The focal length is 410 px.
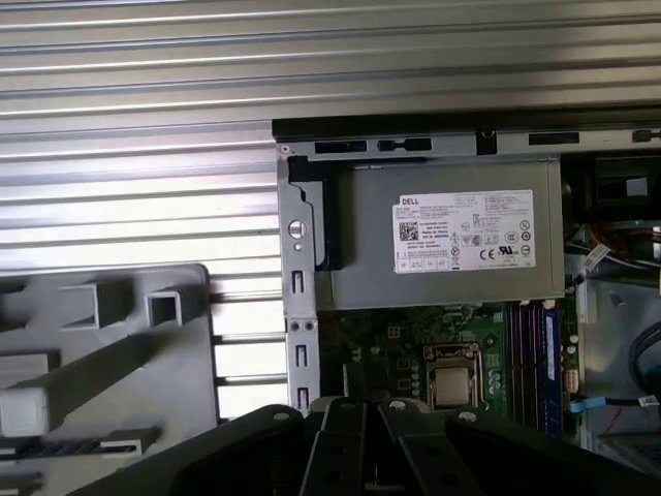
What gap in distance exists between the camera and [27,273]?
380mm

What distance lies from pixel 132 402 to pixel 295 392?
0.244m

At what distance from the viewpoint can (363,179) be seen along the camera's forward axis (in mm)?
222

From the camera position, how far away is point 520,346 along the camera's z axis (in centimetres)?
36.2

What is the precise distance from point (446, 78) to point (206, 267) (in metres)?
0.282

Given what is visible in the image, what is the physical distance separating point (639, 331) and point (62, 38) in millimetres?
608

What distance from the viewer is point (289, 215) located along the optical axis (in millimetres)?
208

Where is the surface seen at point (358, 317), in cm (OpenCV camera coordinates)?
(2.5, 5.9, 36.7)

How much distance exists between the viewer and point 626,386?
38.5cm

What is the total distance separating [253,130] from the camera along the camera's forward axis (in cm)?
37.5

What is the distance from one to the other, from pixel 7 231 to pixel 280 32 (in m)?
0.316

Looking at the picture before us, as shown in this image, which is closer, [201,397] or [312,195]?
[312,195]

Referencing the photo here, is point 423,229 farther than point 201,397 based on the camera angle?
No

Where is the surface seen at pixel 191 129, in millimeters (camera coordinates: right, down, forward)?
(-129, -113, 375)

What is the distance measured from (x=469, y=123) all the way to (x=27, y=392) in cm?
29.3

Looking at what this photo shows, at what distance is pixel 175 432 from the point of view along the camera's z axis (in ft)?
1.235

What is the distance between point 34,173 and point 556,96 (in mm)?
489

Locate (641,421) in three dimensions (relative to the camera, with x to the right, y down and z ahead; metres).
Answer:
(0.297, 0.161, 0.386)

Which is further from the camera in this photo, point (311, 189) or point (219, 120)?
point (219, 120)

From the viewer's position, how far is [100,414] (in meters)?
0.375

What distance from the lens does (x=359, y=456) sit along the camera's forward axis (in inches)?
3.43
